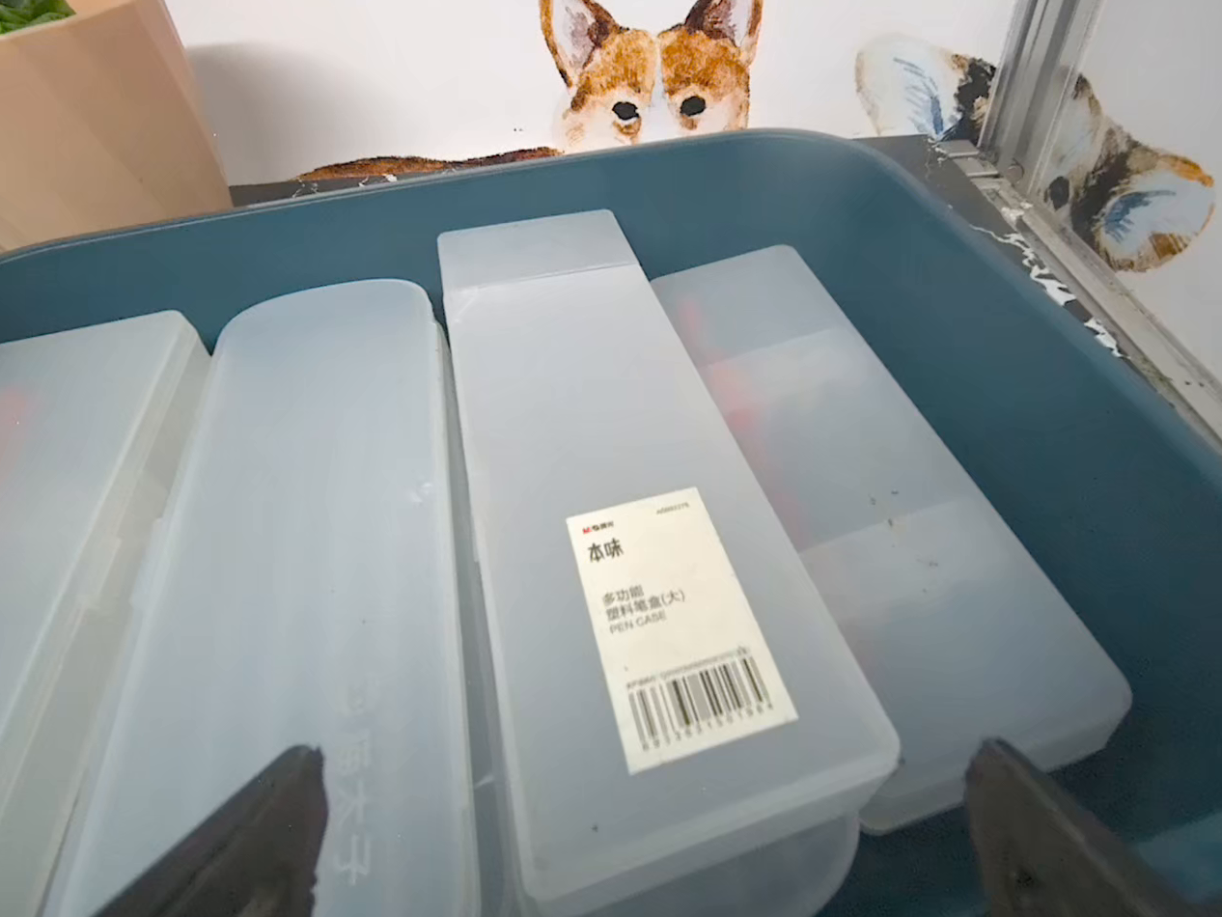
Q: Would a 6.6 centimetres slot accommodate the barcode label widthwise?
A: Yes.
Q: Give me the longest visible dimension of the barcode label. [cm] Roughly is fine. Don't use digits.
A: Five centimetres.
